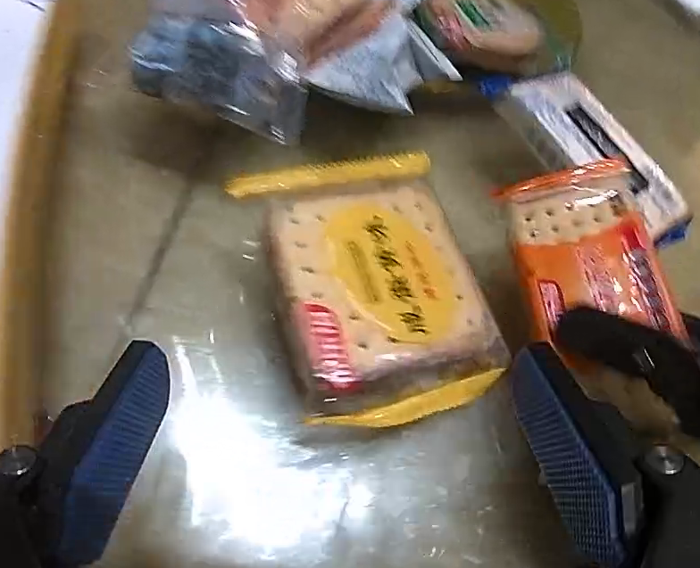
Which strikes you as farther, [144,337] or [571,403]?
[144,337]

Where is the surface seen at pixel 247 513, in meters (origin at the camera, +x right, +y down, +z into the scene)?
(-0.035, 0.082, 0.181)

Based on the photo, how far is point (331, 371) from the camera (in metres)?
0.15

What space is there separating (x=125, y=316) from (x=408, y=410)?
0.11 m

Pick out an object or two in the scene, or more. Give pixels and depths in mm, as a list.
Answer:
- yellow cracker packet (378, 289): 168 mm

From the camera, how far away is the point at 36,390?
0.569 ft

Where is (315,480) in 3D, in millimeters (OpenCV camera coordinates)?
(-12, 71, 190)

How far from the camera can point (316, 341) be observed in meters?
0.16

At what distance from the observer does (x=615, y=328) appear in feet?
0.54

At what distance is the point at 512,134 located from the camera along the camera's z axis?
282mm

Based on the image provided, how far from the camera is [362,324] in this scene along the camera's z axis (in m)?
0.16

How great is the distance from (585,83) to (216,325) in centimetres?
28.0

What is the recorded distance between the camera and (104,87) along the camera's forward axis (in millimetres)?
244

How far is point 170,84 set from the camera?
0.641 ft

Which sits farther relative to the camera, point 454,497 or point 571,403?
point 454,497

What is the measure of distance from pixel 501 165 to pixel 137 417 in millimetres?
225

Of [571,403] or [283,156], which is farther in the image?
[283,156]

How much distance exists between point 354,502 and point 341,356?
2.59 inches
